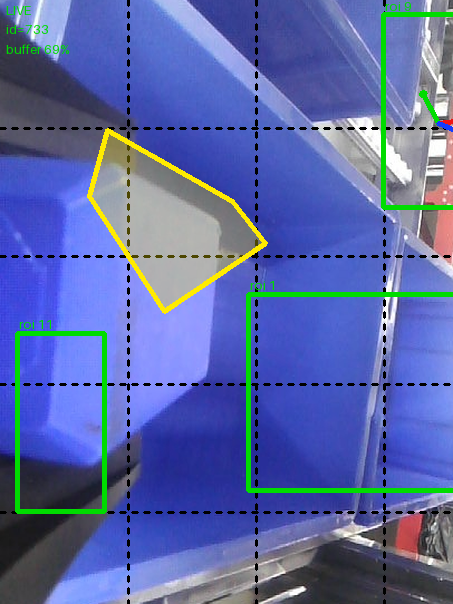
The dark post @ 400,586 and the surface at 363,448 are 17.1 inches apart.
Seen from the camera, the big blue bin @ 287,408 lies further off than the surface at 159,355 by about 22.5 inches.
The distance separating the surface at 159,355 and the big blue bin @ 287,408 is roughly 23.2 inches.
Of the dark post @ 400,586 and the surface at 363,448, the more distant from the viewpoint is the dark post @ 400,586.
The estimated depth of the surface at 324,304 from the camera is 26.0 inches.
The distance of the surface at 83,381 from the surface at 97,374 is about 0.1 inches.
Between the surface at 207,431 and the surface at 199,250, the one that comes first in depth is the surface at 199,250.
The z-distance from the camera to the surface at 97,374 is 2.8 inches.
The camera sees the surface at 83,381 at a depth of 2.8 inches.
